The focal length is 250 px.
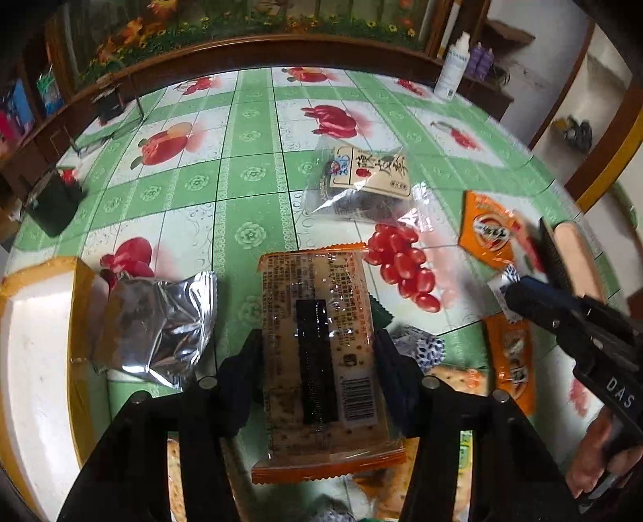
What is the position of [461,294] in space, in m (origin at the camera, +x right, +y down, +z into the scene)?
(0.111, 0.019, 0.169)

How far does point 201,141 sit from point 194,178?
0.216ft

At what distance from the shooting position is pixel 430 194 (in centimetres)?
21.8

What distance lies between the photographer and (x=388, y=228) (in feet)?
0.62

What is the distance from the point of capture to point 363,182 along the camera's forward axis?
16.1cm

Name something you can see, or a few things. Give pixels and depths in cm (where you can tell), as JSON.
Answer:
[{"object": "beige label", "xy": [370, 181], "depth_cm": 16.1}, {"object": "yellow-rimmed white tray", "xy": [36, 361]}, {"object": "packet", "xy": [500, 281], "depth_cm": 12.5}, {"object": "long cracker pack", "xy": [322, 321], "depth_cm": 11.7}, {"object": "silver foil pack", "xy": [161, 321], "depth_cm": 11.3}]

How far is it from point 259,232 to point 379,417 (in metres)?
0.14

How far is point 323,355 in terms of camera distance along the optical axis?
10.9 cm

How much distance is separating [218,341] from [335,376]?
0.249ft

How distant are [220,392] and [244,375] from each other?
0.49 inches

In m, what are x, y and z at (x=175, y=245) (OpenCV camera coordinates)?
(-0.109, -0.019, 0.163)

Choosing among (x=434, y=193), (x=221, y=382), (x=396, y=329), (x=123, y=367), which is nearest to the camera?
(x=221, y=382)

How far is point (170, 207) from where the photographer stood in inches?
7.02

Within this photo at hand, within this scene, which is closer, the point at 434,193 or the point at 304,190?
the point at 304,190

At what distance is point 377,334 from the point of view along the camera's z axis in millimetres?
112

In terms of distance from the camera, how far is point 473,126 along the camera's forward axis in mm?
341

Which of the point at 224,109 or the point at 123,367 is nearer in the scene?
the point at 123,367

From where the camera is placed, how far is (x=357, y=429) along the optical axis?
0.09 meters
